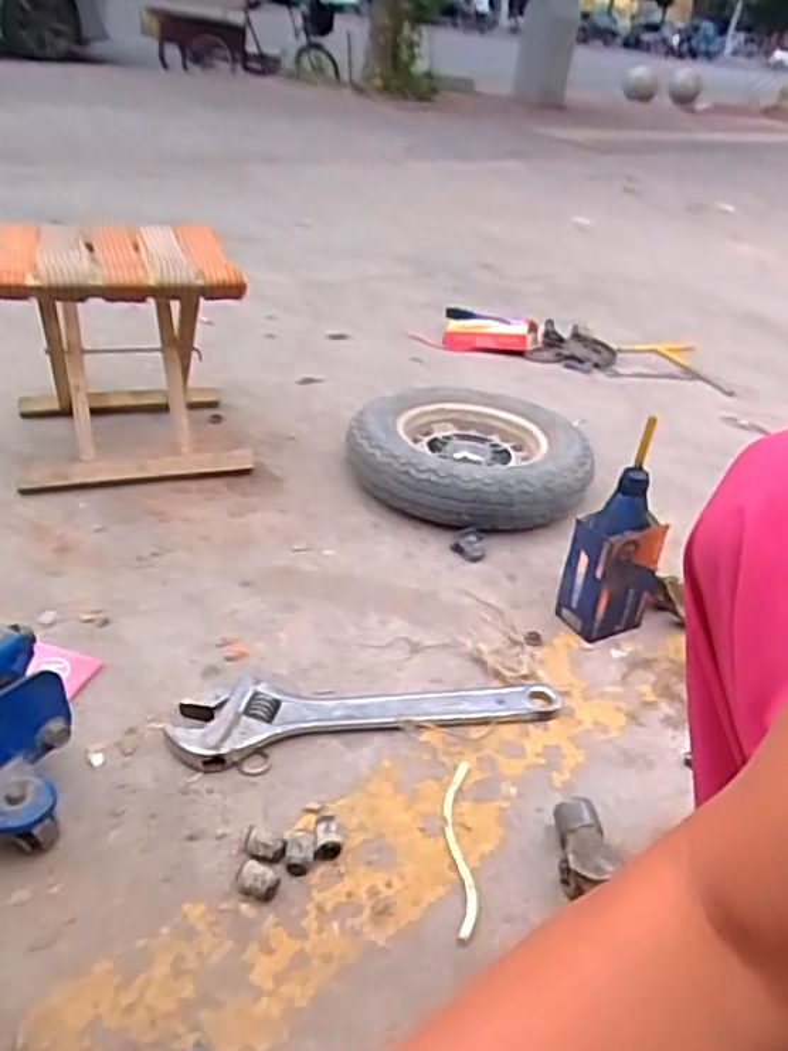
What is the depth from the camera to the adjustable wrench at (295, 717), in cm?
78.4
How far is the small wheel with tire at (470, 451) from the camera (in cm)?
114.4
